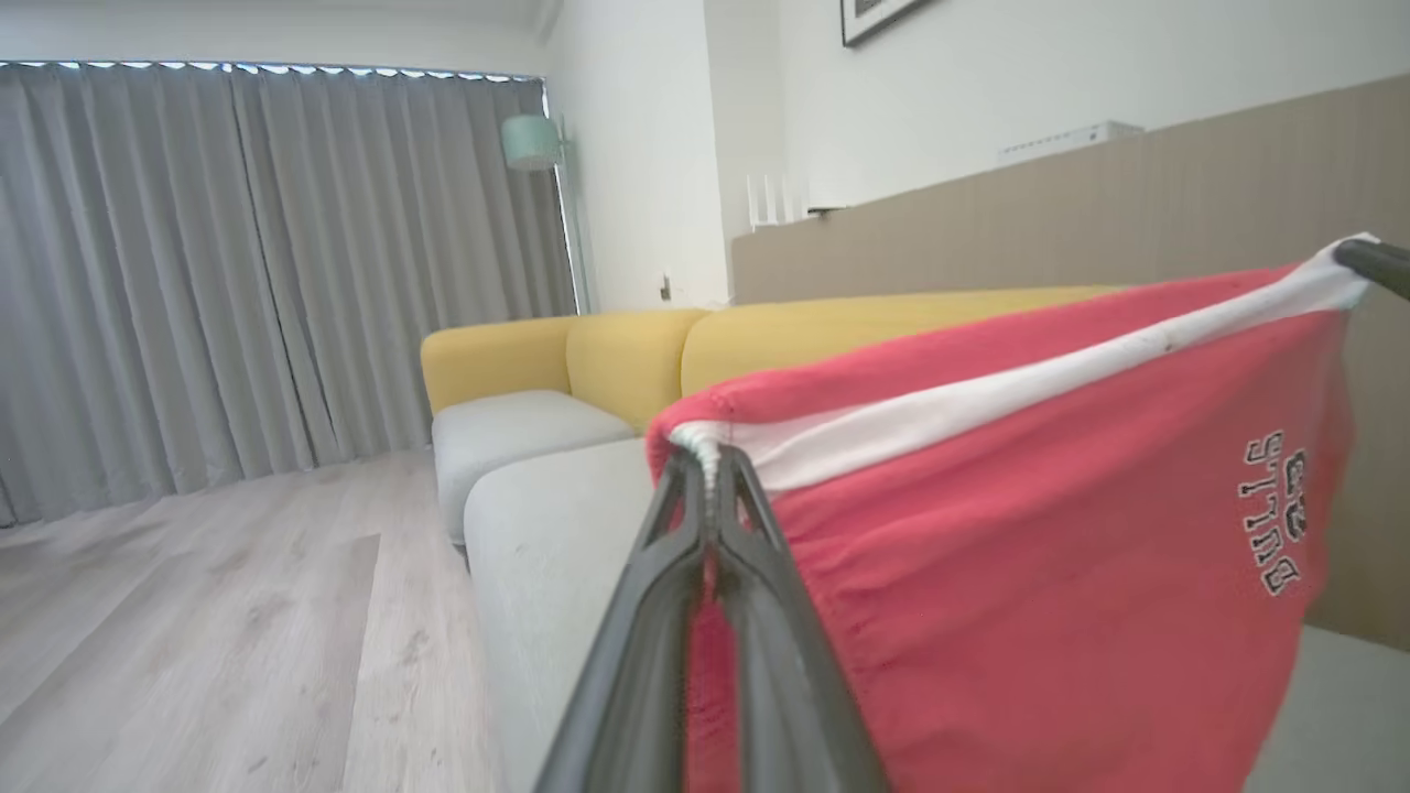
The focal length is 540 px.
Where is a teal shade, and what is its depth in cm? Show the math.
Location: (529, 142)
Endpoints: (502, 143), (560, 143)
Size in the image = 560 − 502 = 58 px
True size ≈ 28.0 cm
Depth = focal length × true size ÷ size in the image = 540 × 28.0 ÷ 58 = 260.7 cm
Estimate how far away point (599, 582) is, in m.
0.702
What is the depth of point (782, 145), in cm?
176.4
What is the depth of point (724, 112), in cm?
165.4
